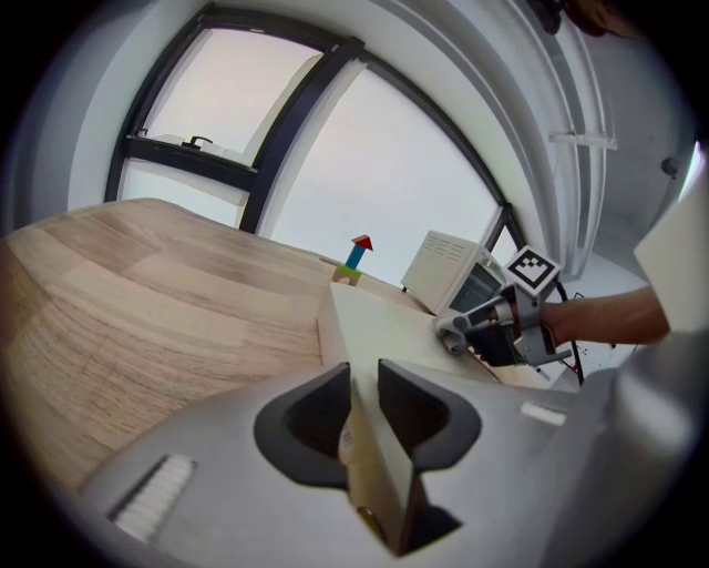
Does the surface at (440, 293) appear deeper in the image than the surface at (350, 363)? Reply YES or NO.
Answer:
YES.
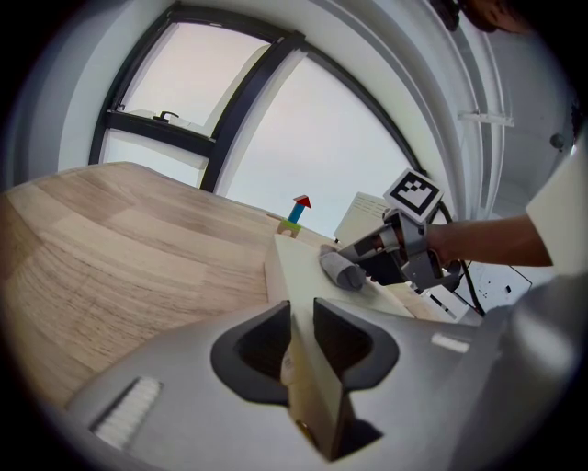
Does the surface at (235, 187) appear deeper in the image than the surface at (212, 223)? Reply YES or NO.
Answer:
YES.
